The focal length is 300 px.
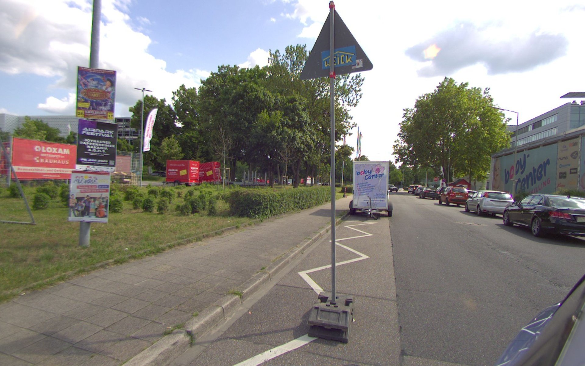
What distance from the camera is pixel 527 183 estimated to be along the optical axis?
36705 mm

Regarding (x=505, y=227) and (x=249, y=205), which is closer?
(x=249, y=205)

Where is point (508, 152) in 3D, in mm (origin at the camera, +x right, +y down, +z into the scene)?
(31257, -3707, 42887)

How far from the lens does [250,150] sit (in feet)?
109

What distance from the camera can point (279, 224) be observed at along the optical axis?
9.53 metres

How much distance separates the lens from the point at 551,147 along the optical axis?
1260 inches

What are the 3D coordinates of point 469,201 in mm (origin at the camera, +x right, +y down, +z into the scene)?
(11860, 1368, 19857)

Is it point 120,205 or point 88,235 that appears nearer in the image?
point 88,235

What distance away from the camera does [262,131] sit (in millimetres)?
30091

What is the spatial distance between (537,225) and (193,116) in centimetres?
7783

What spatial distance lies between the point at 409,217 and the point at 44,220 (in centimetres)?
1318

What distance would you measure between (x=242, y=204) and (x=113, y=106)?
5.24 metres

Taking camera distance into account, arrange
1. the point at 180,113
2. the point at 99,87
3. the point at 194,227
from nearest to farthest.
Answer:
the point at 99,87 < the point at 194,227 < the point at 180,113

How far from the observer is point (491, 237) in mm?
9191

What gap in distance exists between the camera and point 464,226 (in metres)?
11.2

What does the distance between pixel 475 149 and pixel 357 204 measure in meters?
48.3

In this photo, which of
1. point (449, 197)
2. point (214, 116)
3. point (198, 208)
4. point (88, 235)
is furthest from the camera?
point (214, 116)

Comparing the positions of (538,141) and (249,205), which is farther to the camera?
(538,141)

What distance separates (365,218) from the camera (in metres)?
13.3

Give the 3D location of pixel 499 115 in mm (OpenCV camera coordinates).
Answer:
(37752, -11080, 54101)

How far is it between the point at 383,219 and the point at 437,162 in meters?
62.3

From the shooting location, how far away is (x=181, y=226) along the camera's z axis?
735 cm

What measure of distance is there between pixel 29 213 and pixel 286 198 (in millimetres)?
8122
